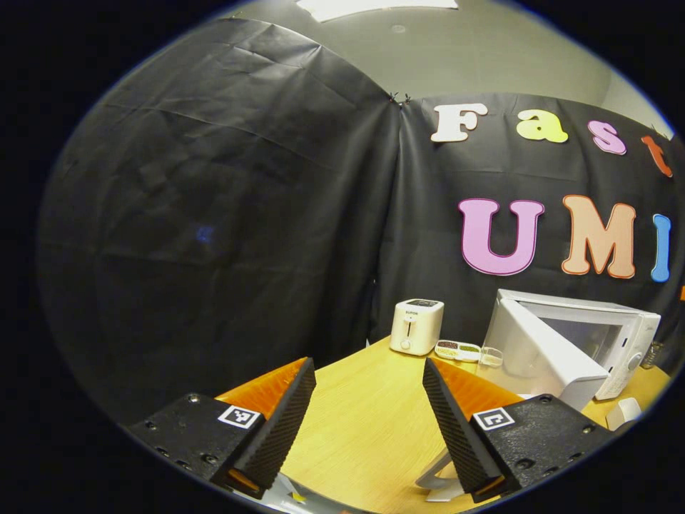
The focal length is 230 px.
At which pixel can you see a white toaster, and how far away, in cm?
(416,327), 56.1 cm

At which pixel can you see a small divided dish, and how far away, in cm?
(457,350), 57.5 cm

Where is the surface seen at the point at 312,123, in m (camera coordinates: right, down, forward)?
(-0.107, -0.474, 0.603)

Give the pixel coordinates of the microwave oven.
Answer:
(617, 335)

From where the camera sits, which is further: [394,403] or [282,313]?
[282,313]

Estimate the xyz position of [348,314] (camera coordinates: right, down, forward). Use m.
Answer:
(0.019, 0.232, 0.787)

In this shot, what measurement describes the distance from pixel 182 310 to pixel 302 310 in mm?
335

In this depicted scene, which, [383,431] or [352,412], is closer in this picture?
[383,431]

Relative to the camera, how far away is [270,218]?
54.5 cm

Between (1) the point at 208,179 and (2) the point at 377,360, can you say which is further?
(2) the point at 377,360

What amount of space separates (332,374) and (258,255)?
35.2 cm

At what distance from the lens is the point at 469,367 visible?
481 mm

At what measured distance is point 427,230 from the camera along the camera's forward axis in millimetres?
818

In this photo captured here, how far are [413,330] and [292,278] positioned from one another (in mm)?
364

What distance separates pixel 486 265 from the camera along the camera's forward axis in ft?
2.119

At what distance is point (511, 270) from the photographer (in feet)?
1.923

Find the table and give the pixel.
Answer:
(357, 429)

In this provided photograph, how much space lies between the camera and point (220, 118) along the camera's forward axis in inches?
15.66

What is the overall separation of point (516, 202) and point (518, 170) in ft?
0.503

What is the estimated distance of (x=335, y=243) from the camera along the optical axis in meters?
0.713

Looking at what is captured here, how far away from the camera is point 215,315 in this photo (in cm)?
44.7
